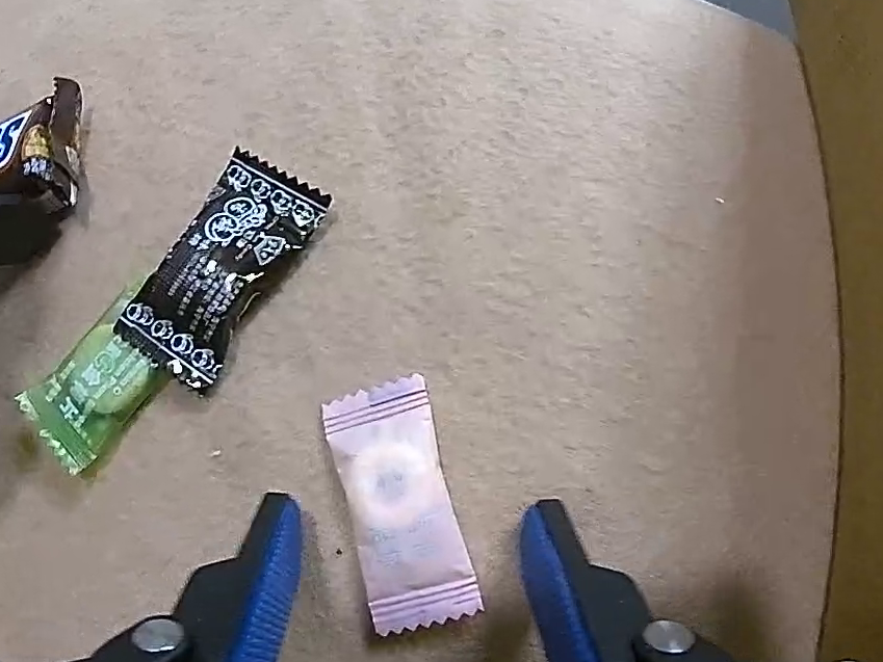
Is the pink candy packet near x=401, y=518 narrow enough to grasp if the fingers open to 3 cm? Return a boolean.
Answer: True
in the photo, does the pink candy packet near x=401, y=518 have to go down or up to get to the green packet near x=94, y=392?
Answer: Up.
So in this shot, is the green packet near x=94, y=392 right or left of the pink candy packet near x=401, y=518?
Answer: Left.
